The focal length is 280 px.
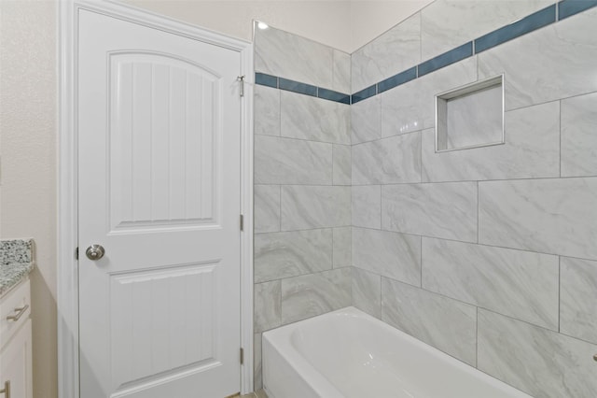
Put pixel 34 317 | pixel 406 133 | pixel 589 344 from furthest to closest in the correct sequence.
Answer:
pixel 406 133
pixel 34 317
pixel 589 344

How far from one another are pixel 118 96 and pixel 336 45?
152 cm

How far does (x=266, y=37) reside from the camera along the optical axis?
179 cm

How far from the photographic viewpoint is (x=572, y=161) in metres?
1.07

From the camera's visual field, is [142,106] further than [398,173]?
No

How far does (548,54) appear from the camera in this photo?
113 centimetres

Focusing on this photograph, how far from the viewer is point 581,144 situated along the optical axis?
3.45 feet

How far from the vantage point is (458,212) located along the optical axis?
1.44 meters

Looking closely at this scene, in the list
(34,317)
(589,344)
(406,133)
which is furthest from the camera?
(406,133)

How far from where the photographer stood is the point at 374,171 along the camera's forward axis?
1.93 metres

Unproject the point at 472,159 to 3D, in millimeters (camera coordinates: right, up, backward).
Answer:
(865, 197, -1376)

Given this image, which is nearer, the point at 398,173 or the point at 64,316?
the point at 64,316

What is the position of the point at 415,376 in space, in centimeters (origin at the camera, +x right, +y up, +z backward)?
(67, -101, -158)

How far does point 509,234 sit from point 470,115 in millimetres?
628

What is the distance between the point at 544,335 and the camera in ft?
3.77

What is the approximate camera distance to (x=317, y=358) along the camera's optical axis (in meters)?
1.78

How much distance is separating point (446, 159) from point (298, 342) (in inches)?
55.2

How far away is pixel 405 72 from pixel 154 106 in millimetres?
1476

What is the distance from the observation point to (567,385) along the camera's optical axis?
1.09 metres

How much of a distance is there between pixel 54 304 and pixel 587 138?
2345mm

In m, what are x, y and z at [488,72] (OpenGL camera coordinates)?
(0.90, 0.60, -1.32)

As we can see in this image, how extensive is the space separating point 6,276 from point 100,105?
82 cm

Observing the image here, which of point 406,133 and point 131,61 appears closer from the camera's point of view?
point 131,61
